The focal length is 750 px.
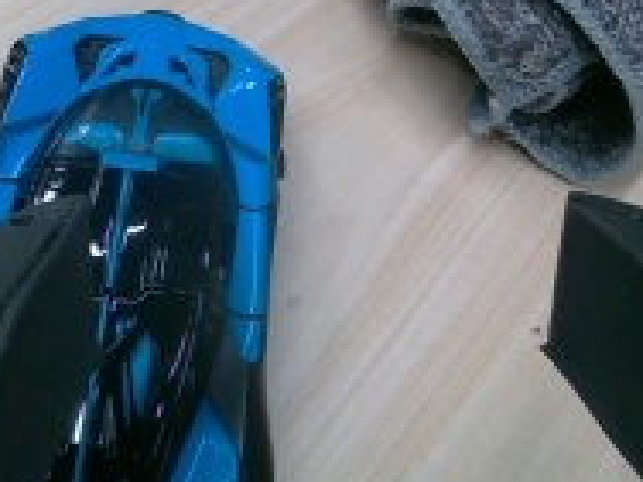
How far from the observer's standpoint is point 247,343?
0.476 ft

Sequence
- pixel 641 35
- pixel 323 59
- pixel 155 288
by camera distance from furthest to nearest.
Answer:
pixel 323 59 > pixel 641 35 > pixel 155 288

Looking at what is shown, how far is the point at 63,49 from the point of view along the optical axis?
0.563 ft

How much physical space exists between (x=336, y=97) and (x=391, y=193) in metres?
0.034

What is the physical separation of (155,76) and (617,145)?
0.127 meters

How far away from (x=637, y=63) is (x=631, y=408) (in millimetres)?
128

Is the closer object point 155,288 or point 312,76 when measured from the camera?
point 155,288

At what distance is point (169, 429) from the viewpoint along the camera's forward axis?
13.1 cm

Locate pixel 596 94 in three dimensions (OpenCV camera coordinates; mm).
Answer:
(79, -43, 219)

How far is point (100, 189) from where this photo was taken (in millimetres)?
142

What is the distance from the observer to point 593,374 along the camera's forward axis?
96 millimetres

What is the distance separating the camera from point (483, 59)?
0.198 m

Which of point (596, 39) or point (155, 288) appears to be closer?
point (155, 288)

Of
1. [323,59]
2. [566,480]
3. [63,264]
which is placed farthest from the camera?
[323,59]

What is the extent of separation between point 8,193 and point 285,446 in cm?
8.0

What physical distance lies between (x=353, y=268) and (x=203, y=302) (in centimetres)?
5.5

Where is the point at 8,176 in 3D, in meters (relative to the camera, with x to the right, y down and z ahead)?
(-0.066, -0.014, 0.150)

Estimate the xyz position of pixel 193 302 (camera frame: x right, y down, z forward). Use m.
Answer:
(-0.025, 0.012, 0.140)

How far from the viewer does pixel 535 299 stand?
19.5 cm

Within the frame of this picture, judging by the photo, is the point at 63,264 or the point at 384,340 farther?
the point at 384,340

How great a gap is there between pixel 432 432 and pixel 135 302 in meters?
0.076

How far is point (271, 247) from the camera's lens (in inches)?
6.22

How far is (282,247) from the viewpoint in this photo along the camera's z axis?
0.608ft
